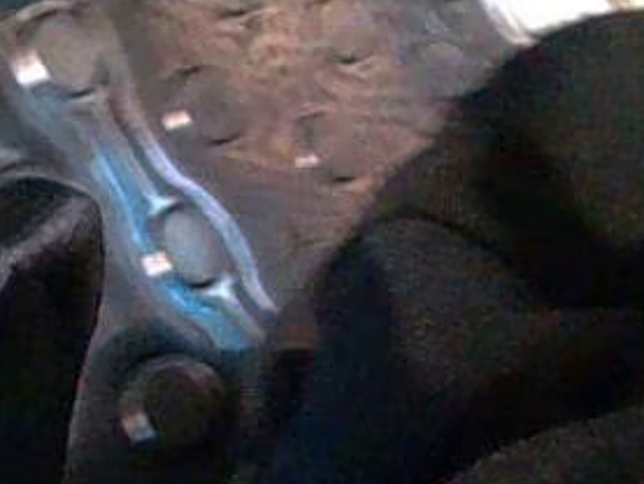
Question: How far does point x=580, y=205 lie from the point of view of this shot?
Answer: 12.3 centimeters

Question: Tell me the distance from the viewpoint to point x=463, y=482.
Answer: 7.8 centimeters

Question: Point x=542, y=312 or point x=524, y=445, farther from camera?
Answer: point x=542, y=312

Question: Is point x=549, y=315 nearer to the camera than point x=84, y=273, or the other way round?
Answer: point x=84, y=273

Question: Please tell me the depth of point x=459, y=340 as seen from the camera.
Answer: 10.5 centimeters

